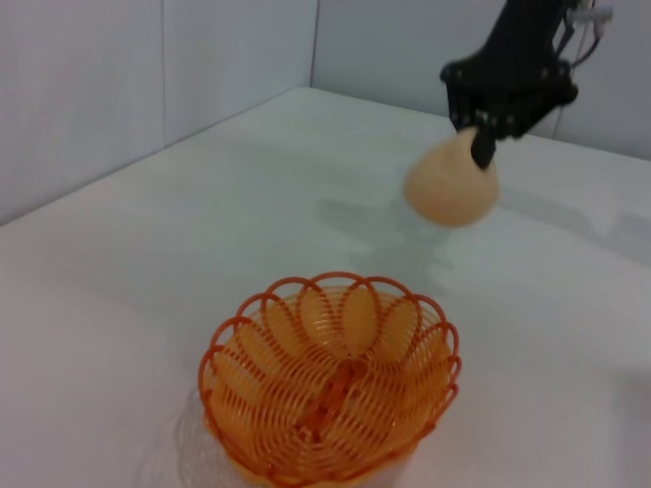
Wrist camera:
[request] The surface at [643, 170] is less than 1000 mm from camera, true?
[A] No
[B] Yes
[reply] B
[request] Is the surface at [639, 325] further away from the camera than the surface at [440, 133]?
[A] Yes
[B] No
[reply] B
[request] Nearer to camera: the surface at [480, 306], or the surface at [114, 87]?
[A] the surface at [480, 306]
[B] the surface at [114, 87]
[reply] A
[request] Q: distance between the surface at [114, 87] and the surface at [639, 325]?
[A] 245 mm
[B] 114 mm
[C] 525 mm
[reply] C
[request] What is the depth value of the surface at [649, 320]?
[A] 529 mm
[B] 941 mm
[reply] A
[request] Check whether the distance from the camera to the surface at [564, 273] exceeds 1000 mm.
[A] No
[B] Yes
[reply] A
